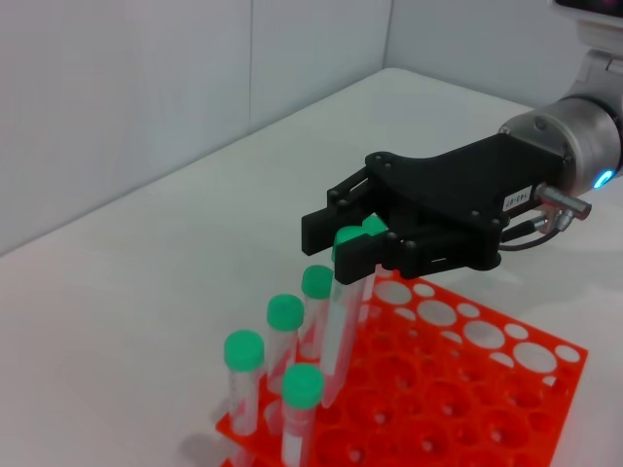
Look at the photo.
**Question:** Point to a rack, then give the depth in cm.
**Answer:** <467, 390>, 38.8 centimeters

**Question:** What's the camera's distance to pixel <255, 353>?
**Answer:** Estimated at 30.3 centimeters.

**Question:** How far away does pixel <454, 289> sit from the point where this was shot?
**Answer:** It's about 55.7 centimeters away.

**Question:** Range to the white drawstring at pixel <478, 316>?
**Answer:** I don't see the white drawstring anywhere in the frame.

